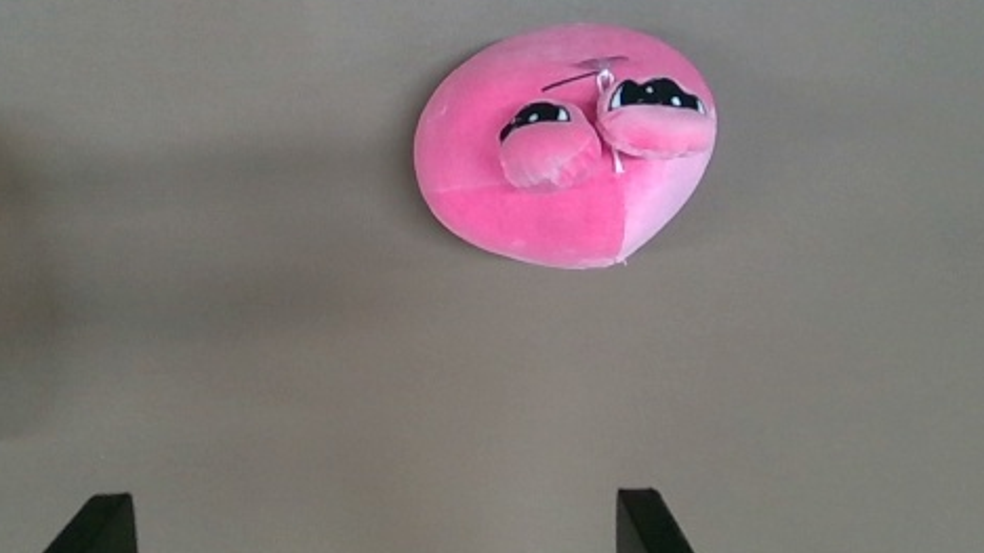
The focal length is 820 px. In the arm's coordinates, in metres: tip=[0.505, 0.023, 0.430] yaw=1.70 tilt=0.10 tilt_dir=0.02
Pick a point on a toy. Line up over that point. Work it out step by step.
Toy: at (564, 141)
Spot straight below the gripper: (416, 164)
Error right in the image ≈ 0.074 m
Error up in the image ≈ 0.041 m
Image right, in the arm's axes = (cos(yaw), sin(yaw)) = (cos(1.70), sin(1.70)) = (-0.129, 0.992)
Image up, in the arm's axes = (-sin(yaw), cos(yaw)) = (-0.992, -0.129)
Move = error right × image right + error up × image up = 0.074 × (-0.129, 0.992) + 0.041 × (-0.992, -0.129) = (-0.050, 0.068) m
Goal = tip + move = (0.505, 0.023) + (-0.050, 0.068) = (0.455, 0.091) m
Distance to move = √((-0.050)² + 0.068²) = 0.084 m
Lined up before the move (within 0.02 m)? 0.084 ≥ 0.02, so no
